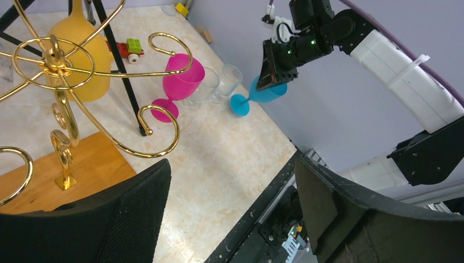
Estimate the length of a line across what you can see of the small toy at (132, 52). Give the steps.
Real size ≈ 6.2 cm
Edge pixels: (127, 40), (136, 63)
Size in the image = √((136 − 127)² + (63 − 40)²) = 25 px
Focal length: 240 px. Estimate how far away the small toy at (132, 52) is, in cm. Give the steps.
Distance from the camera = focal length × real size / size in the image = 240 × 6.2 / 25 = 59.5 cm
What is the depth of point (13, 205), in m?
0.366
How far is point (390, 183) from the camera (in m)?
0.417
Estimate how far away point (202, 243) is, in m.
0.509
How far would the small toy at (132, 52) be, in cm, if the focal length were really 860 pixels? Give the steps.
Distance from the camera = focal length × real size / size in the image = 860 × 6.2 / 25 = 213.3 cm
